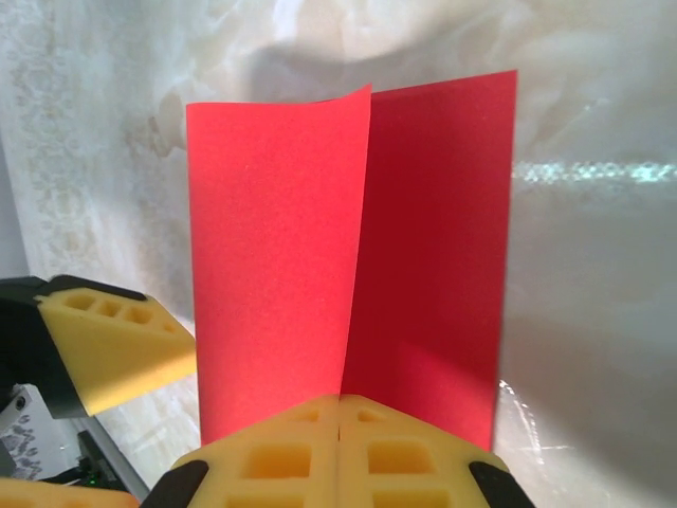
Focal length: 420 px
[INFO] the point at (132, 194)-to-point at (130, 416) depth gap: 9.6 cm
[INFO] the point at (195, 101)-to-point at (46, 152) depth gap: 19.9 cm
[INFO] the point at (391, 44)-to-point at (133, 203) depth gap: 13.6 cm
